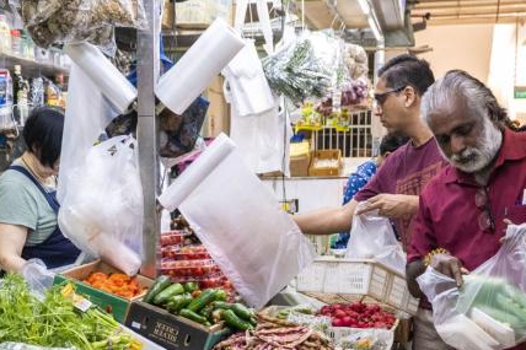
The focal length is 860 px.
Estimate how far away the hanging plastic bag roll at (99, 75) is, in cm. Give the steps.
Edge pixels: (73, 43), (129, 106)
True size ≈ 35.3 cm
Size in pixels = √((129 - 73)² + (106 - 43)²) = 84 px
Depth = focal length × true size / size in pixels = 860 × 35.3 / 84 = 361.4 cm
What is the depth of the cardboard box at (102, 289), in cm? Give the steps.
Edge pixels: (59, 273), (126, 319)
True size ≈ 31.7 cm
Size in pixels = √((126 - 59)² + (319 - 273)²) = 81 px
Depth = focal length × true size / size in pixels = 860 × 31.7 / 81 = 336.6 cm
